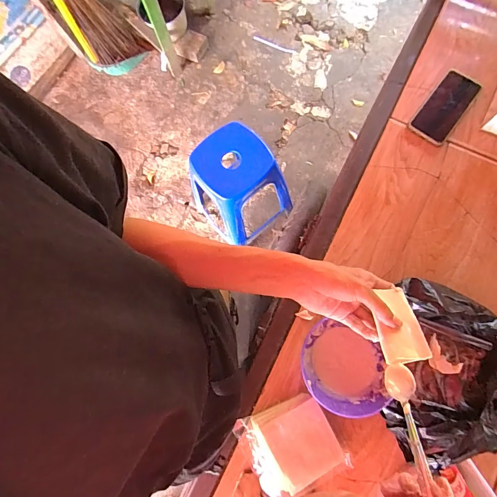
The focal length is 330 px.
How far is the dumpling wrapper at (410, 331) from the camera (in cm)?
40.6
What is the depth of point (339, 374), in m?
0.507
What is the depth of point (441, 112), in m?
0.671
